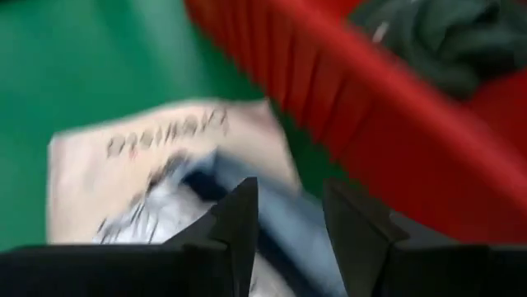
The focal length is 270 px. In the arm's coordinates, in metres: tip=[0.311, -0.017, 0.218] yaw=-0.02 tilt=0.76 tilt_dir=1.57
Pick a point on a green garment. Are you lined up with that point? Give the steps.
Green garment: at (458, 38)
Spot straight below the gripper: (277, 234)
Gap right in the image ≈ 0.200 m
Gap up in the image ≈ 0.197 m
Image right, in the arm's axes = (cos(yaw), sin(yaw)) = (cos(-0.02), sin(-0.02)) = (1.000, -0.020)
Image up, in the arm's axes = (-sin(yaw), cos(yaw)) = (0.020, 1.000)
Move = gap right × image right + gap up × image up = 0.200 × (1.000, -0.020) + 0.197 × (0.020, 1.000) = (0.204, 0.193) m
Target = tip + move = (0.311, -0.017) + (0.204, 0.193) = (0.515, 0.176) m
Length of the move = √(0.204² + 0.193²) = 0.281 m
Lined up (within 0.02 m)? 0.281 ≥ 0.02, so no
